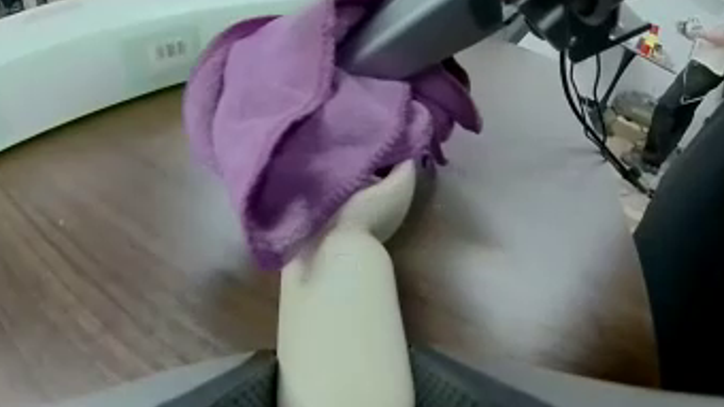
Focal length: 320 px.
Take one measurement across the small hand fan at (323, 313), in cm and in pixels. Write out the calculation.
True span: about 3.9 cm
Edge pixels: (280, 313), (401, 314)
Apparent span = sqrt((401 - 280)^2 + (314 - 313)^2) = 121 px
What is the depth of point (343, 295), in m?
0.097
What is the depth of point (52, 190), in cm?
15.1
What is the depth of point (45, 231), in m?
0.132
